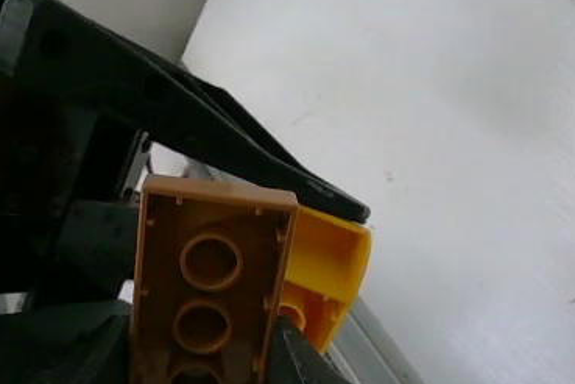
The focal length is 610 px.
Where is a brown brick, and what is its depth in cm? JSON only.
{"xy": [206, 300], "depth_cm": 13.0}
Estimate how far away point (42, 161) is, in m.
0.18
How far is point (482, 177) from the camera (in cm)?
39.6
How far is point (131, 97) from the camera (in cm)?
16.8
